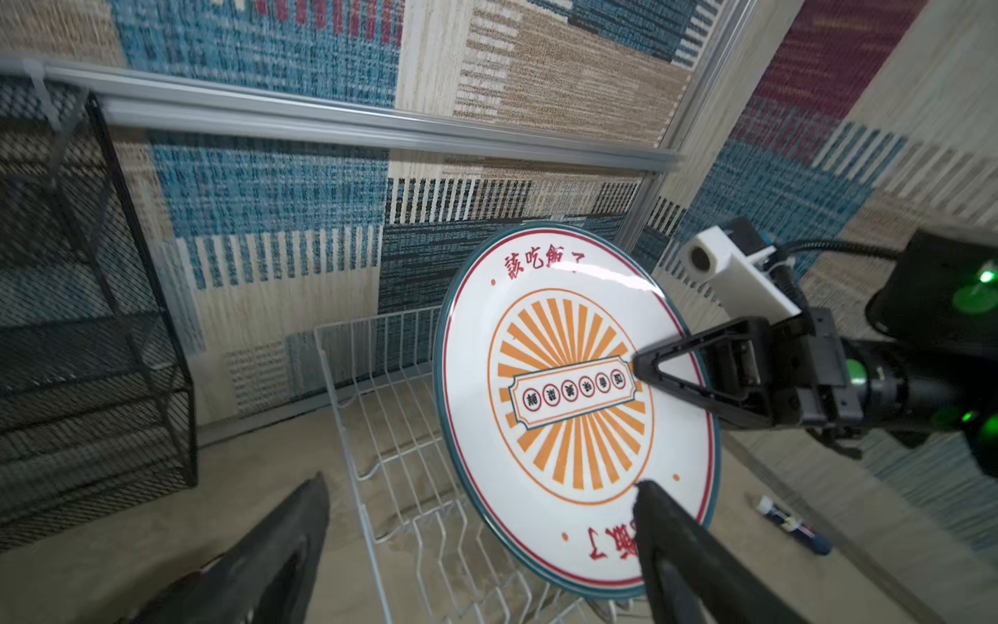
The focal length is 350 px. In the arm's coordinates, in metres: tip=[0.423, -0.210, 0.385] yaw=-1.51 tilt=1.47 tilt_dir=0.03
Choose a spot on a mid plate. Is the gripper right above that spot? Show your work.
Mid plate: pixel (556, 430)
Going straight down, the gripper lands: below the picture
Gap right in the picture ~ 0.063 m
Gap up in the picture ~ 0.077 m
Picture right, in the arm's axes = (cos(yaw), sin(yaw)) = (cos(-1.51), sin(-1.51)) = (0.061, -0.998)
Picture up, in the arm's axes = (-sin(yaw), cos(yaw)) = (0.998, 0.061)
Move = gap right * picture right + gap up * picture up = 0.063 * (0.061, -0.998) + 0.077 * (0.998, 0.061) = (0.081, -0.058) m
Target = tip + move = (0.423, -0.210) + (0.081, -0.058) = (0.504, -0.268) m
Length of the move = sqrt(0.081**2 + (-0.058)**2) = 0.100 m
Lined up (within 0.02 m)? 0.100 >= 0.02, so no
